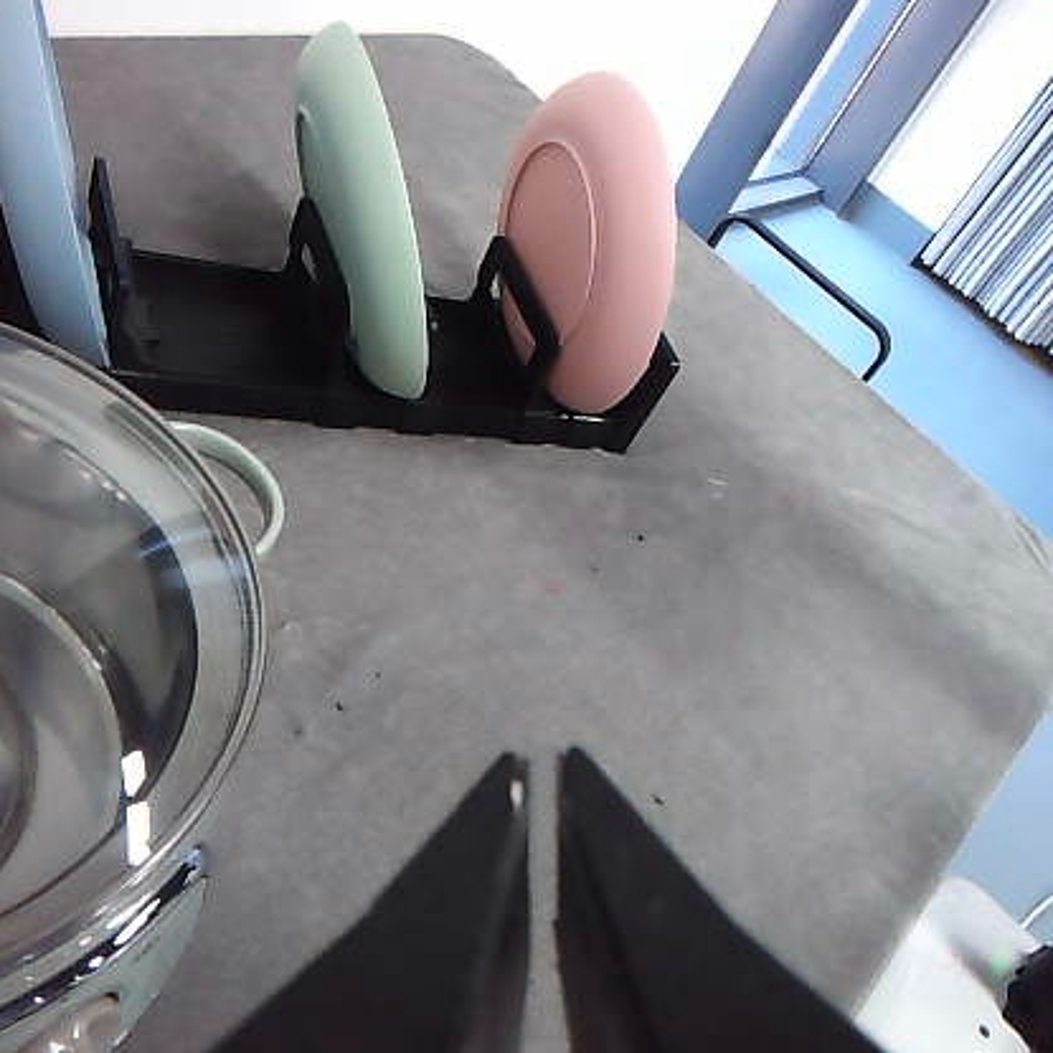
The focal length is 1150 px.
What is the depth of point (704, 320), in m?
0.96
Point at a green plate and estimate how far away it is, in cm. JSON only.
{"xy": [353, 176], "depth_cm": 56.7}
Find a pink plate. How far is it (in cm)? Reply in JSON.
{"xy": [589, 216], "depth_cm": 65.0}
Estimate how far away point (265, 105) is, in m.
0.90
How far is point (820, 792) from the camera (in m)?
0.63
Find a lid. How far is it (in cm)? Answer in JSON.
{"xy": [100, 602], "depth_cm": 43.2}
